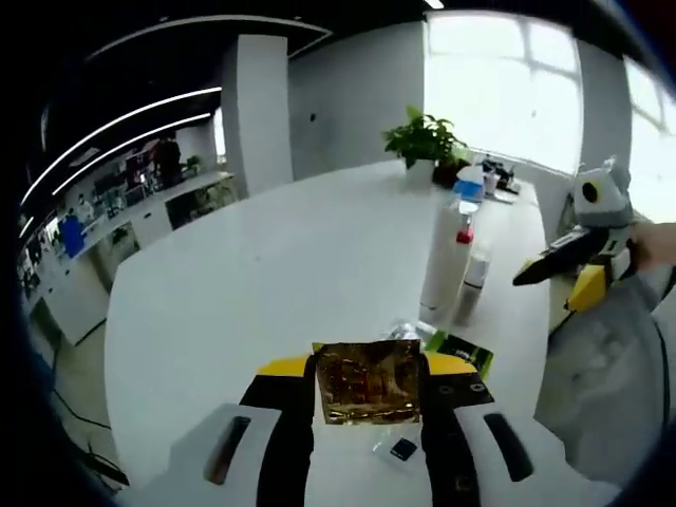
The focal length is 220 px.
**What's the camera depth reading for the gold foil sachet seen at 370,390 in millimetres? Number only.**
105

**Give me the depth of the tall white tube seen at 443,265. [millimetres] Number only.**
263

**Please compare the surface at 448,110 and the blue-capped bottle seen at 470,190 and say which is nearer to the camera.**
blue-capped bottle seen at 470,190

**how much behind the white table seen at 265,275 is the potted plant seen at 423,138
[millimetres] Number only.**
455

**Determine whether the red collar seen at 465,237 or the surface at 341,112 is closer to the camera.**
red collar seen at 465,237

**I want the one farther from the camera, the surface at 278,185 or the surface at 360,444.**
surface at 278,185

**Checking: how far is the surface at 367,295 from my camera right now in millimetres? Number only.**
381

